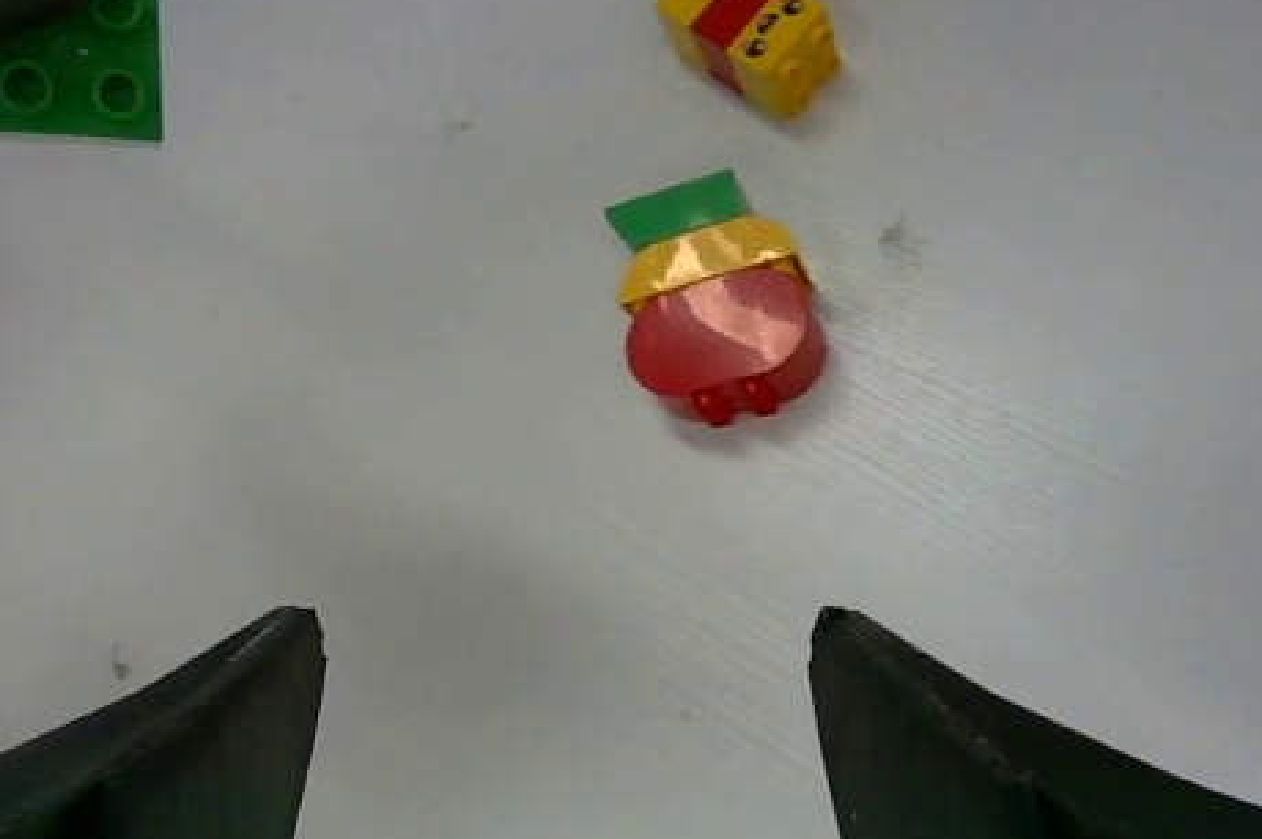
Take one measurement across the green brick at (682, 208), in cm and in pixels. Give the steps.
Actual size: about 4.5 cm
Edges: (617, 231), (741, 189)
Size in the image = sqrt((741 - 617)^2 + (231 - 189)^2) = 131 px
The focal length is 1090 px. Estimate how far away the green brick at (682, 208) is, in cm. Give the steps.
Distance = focal length * actual size / size in the image = 1090 * 4.5 / 131 = 37.4 cm
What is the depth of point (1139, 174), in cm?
34.4
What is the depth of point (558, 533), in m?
0.393
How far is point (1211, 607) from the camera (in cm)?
30.8
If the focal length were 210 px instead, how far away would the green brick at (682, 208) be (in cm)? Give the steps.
Distance = focal length * actual size / size in the image = 210 * 4.5 / 131 = 7.2 cm
